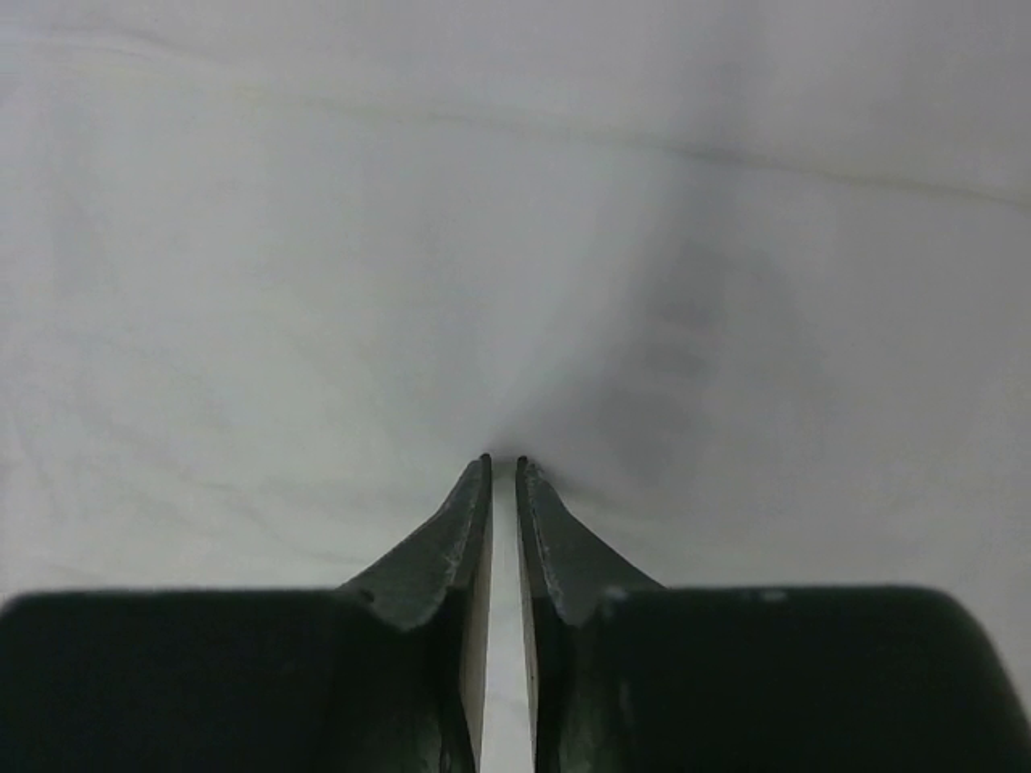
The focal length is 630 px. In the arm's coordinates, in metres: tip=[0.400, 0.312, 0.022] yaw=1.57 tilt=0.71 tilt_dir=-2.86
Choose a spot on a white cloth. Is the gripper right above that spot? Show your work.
White cloth: pixel (693, 253)
Going straight down, the gripper lands at: (508, 469)
Offset right in the picture ≈ 0.041 m
Offset up in the picture ≈ 0.051 m
Picture right, in the arm's axes = (cos(yaw), sin(yaw)) = (cos(1.57), sin(1.57)) = (0.001, 1.000)
Picture up, in the arm's axes = (-sin(yaw), cos(yaw)) = (-1.000, 0.001)
Move = offset right * picture right + offset up * picture up = 0.041 * (0.001, 1.000) + 0.051 * (-1.000, 0.001) = (-0.051, 0.041) m
Goal = tip + move = (0.400, 0.312) + (-0.051, 0.041) = (0.349, 0.353) m
Length of the move = sqrt((-0.051)^2 + 0.041^2) = 0.065 m
Lined up (within 0.02 m)? 0.065 >= 0.02, so no
